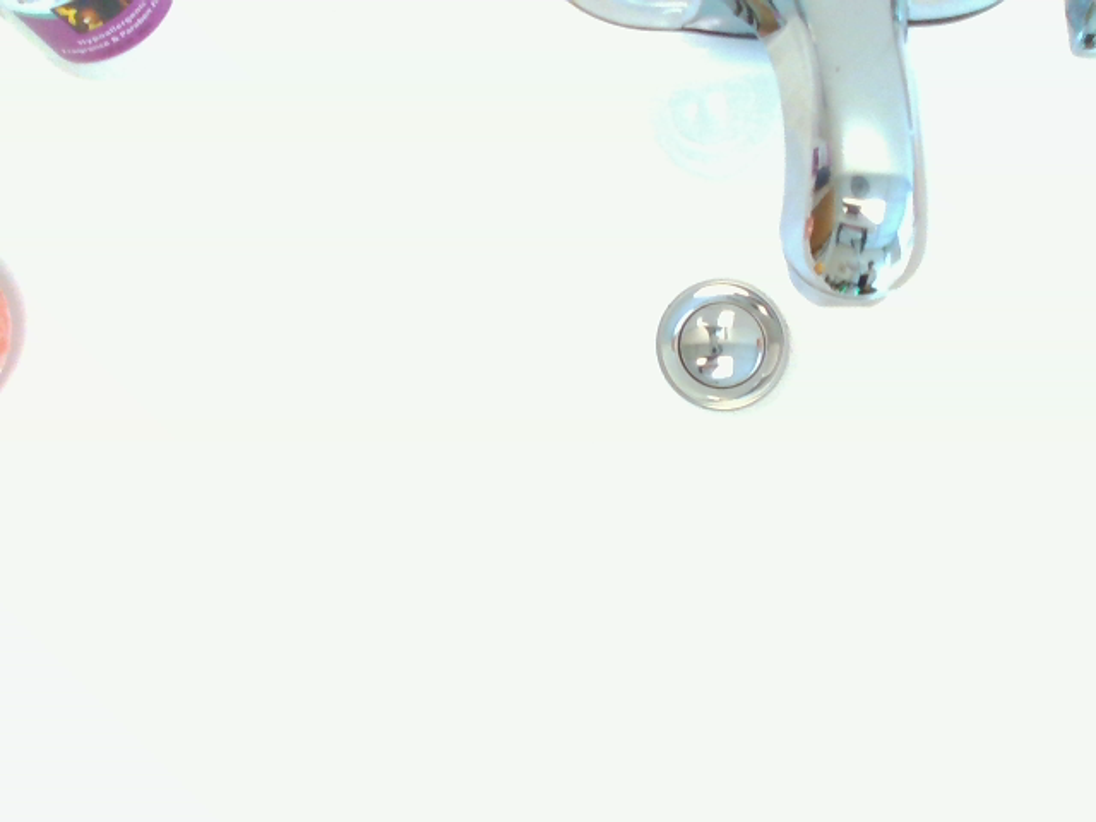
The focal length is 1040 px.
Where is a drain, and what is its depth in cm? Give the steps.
Position in the image: (723, 345)
Opposite edges: (656, 345), (788, 345)
Size in the image = 788 − 656 = 132 px
Physical size ≈ 6.0 cm
Depth = focal length × physical size ÷ size in the image = 1040 × 6.0 ÷ 132 = 47.3 cm
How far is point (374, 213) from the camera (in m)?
0.495
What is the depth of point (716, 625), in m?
0.473
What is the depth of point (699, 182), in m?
0.492
